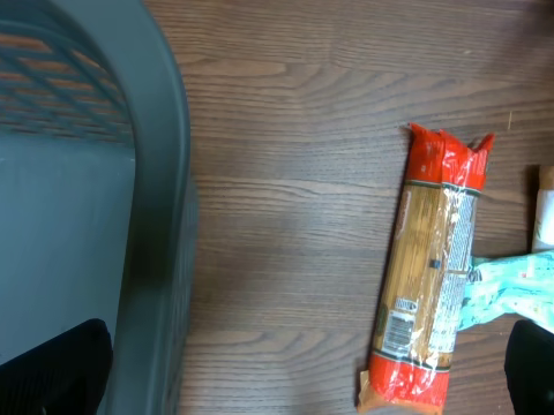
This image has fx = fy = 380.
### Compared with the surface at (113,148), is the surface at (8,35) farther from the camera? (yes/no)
No

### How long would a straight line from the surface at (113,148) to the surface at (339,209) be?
Approx. 236 mm

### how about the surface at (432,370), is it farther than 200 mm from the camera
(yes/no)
Yes

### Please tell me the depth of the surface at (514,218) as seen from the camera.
Approx. 401 mm

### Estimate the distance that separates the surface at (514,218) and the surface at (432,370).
Approx. 191 mm

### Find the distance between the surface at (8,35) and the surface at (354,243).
Approx. 326 mm

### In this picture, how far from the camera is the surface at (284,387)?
Approx. 401 mm

